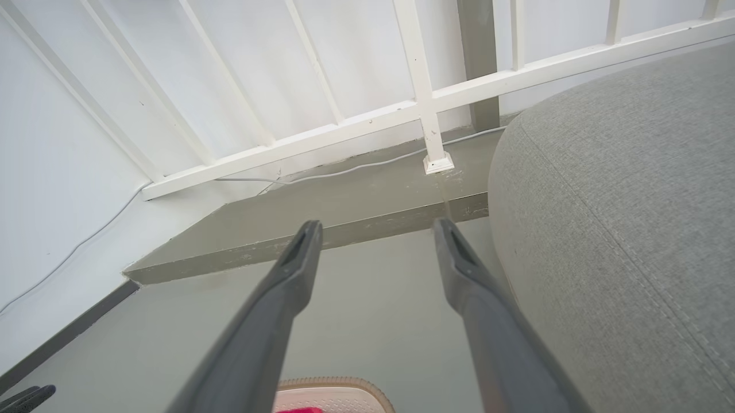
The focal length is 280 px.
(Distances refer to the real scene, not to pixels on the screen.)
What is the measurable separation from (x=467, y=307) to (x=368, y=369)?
465 millimetres

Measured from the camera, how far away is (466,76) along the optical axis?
76.4 centimetres

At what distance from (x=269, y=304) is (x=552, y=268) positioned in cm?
23.9

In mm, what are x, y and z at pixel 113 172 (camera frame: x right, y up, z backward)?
(-705, 90, -752)

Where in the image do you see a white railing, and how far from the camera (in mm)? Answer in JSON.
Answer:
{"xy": [425, 109], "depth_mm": 624}

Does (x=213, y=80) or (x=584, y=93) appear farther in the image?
(x=213, y=80)

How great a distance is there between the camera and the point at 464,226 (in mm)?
635

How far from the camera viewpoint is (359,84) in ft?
2.759

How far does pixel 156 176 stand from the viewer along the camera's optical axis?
0.790 m

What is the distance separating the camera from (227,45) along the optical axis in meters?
0.778

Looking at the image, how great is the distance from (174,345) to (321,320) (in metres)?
0.392

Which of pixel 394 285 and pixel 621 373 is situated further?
pixel 394 285

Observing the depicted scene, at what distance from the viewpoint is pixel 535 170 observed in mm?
272

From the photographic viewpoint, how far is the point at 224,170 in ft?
2.462

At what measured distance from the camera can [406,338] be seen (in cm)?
49.0

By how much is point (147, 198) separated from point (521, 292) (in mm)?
979

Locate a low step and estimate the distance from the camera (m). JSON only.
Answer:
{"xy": [344, 201], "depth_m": 0.745}

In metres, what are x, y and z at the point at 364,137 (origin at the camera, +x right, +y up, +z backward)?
(-0.011, 0.218, -0.898)
